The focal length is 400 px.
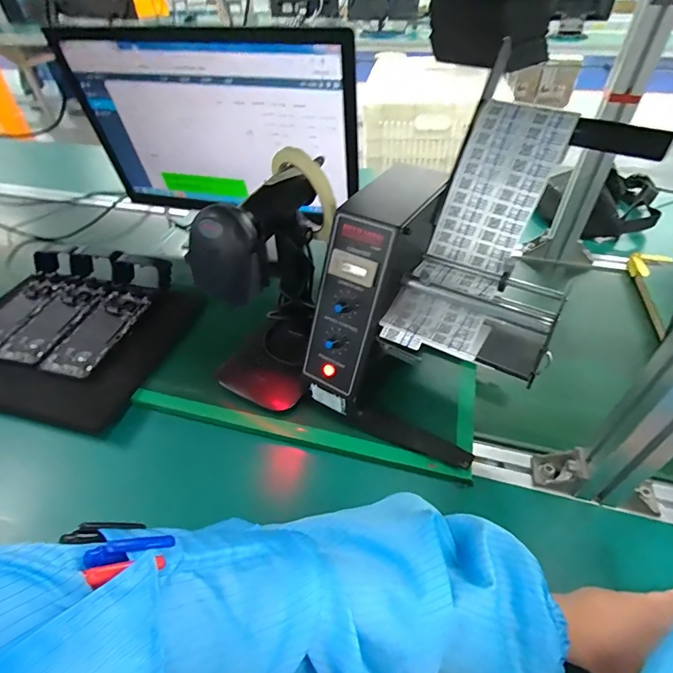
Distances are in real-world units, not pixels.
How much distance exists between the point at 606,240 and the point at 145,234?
0.936 metres

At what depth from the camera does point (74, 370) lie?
1.644 ft

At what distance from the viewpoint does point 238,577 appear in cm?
23.4

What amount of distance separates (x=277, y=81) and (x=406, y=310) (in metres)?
0.361

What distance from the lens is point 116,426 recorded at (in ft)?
1.589

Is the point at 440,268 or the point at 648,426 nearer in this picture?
the point at 648,426

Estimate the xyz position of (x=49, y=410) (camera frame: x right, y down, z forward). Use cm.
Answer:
(-34.8, 9.0, 48.2)

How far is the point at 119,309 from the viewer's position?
22.82 inches

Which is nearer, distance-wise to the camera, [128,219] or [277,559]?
[277,559]

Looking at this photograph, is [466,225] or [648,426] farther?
[466,225]

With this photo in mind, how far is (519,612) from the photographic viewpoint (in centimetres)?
28.4

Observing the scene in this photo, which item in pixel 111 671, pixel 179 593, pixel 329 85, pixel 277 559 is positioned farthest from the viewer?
pixel 329 85

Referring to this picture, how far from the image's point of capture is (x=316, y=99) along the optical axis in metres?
0.527

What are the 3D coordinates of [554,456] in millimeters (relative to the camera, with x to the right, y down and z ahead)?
(235, 129, 430)

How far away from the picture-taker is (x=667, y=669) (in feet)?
0.723

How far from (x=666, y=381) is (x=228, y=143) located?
635mm

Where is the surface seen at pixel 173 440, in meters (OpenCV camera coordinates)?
(-0.197, 0.126, 0.482)

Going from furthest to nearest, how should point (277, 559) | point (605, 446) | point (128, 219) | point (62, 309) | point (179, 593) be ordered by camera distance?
1. point (128, 219)
2. point (62, 309)
3. point (605, 446)
4. point (277, 559)
5. point (179, 593)

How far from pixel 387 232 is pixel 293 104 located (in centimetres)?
30.2

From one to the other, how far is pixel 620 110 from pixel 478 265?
0.362 metres

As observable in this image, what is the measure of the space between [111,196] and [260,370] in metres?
0.616

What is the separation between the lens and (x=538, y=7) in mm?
1432

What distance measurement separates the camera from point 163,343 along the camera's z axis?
56.0 cm
